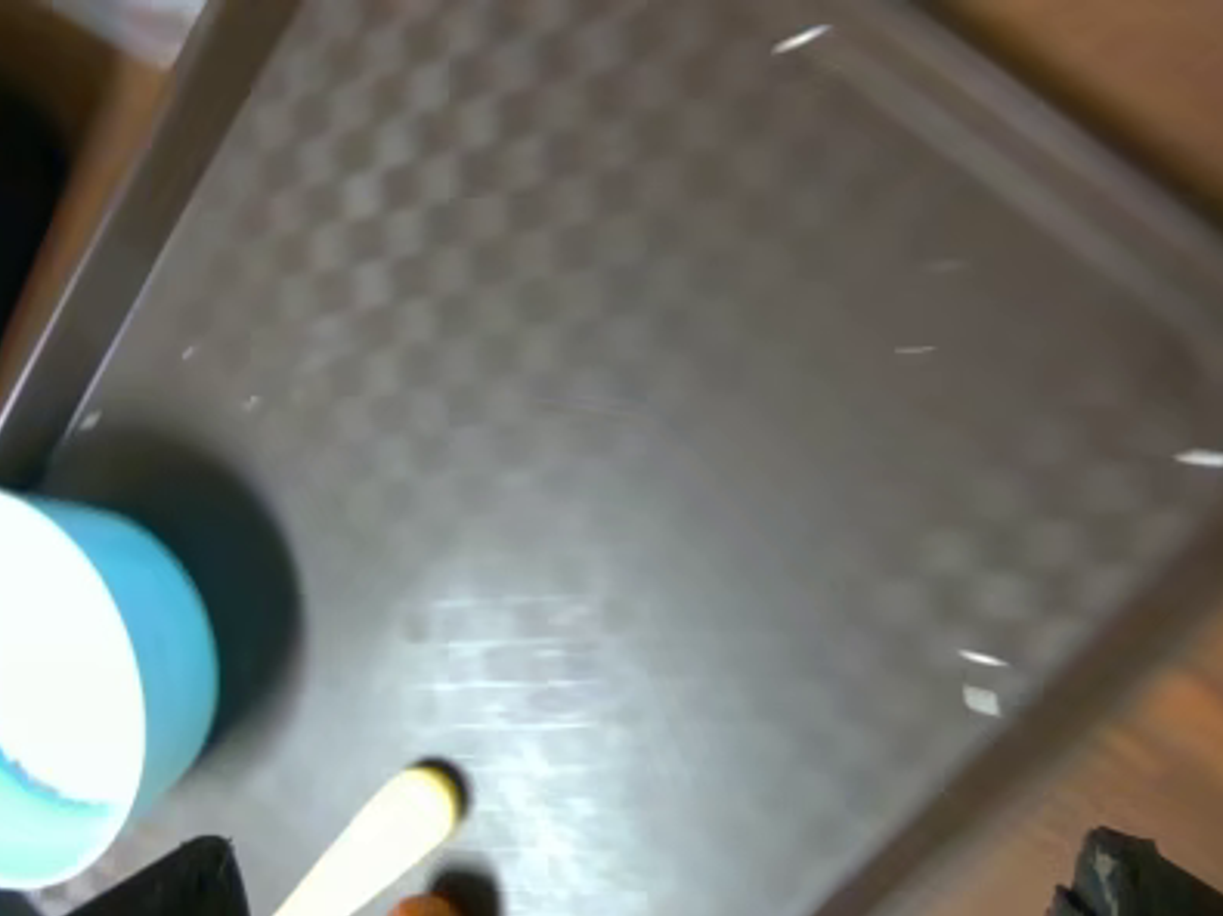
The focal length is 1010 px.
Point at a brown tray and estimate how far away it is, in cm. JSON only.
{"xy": [704, 419], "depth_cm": 26.3}
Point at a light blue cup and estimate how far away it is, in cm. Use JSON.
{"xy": [44, 570], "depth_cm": 33.3}
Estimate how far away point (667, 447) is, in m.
0.27
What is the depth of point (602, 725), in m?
0.28
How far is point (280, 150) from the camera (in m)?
0.29
